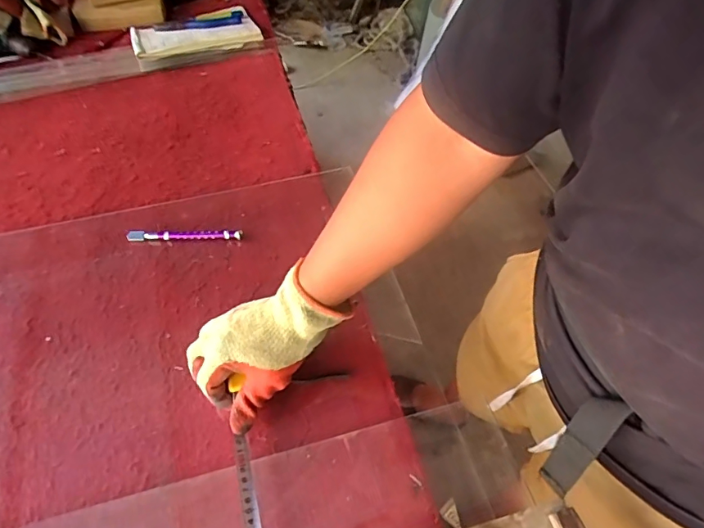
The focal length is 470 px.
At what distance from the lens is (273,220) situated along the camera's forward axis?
2.415ft

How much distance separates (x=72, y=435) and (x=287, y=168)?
502 mm

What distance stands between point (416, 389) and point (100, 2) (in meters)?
1.343

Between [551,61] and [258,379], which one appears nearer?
[551,61]

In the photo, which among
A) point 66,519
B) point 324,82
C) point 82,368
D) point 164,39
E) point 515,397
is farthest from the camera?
point 324,82

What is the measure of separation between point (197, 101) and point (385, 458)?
0.781 metres

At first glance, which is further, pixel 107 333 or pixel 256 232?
pixel 256 232

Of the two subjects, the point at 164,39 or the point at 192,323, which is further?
the point at 164,39

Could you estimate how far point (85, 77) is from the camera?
1.007 m

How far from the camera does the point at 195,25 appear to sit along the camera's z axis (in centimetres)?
117.0

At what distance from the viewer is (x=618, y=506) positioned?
1.815ft

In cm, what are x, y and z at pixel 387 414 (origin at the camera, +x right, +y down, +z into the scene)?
(4.2, 17.7, 54.7)

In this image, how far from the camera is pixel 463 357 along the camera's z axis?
2.865 feet

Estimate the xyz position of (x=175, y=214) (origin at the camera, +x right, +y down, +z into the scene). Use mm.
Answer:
(-279, -77, 729)

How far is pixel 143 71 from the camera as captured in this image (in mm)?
997

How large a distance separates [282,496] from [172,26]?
1118 millimetres

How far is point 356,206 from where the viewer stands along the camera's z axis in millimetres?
424

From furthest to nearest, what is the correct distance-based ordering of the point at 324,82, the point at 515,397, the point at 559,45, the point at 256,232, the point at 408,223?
the point at 324,82 → the point at 256,232 → the point at 515,397 → the point at 408,223 → the point at 559,45

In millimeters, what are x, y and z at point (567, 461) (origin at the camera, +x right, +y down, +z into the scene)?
(205, 188, 447)

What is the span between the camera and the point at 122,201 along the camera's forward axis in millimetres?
754

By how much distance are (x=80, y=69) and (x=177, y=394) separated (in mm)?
848

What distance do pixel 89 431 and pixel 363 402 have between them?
0.324 m

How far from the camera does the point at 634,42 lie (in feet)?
0.752
